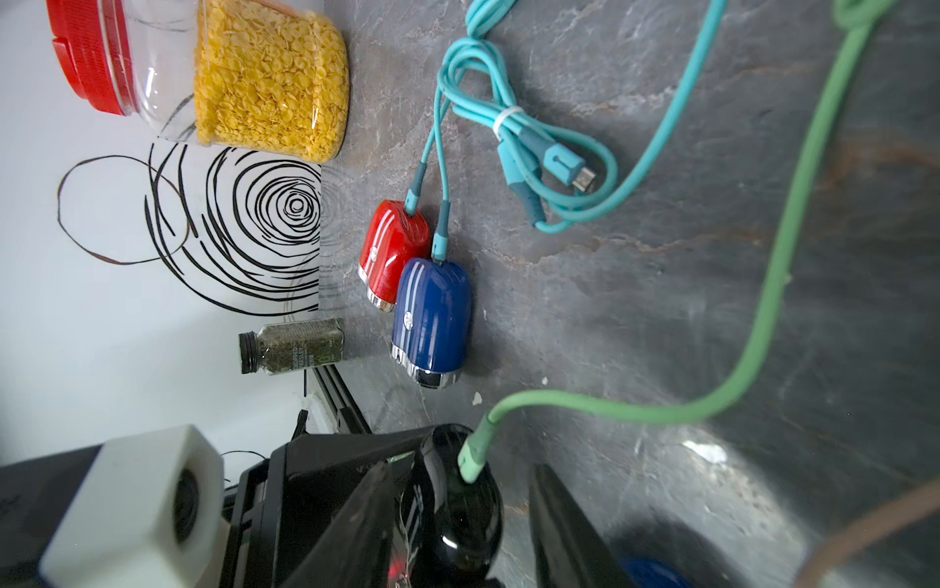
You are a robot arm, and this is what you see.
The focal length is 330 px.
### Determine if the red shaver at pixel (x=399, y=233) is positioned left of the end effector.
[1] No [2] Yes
[2] Yes

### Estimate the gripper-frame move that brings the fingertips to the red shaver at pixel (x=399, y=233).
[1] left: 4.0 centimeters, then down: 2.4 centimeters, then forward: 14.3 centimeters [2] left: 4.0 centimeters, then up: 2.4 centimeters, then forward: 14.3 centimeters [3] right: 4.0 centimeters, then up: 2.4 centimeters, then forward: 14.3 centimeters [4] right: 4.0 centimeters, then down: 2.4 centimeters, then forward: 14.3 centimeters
[2] left: 4.0 centimeters, then up: 2.4 centimeters, then forward: 14.3 centimeters

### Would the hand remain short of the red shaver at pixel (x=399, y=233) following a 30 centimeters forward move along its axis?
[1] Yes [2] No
[2] No

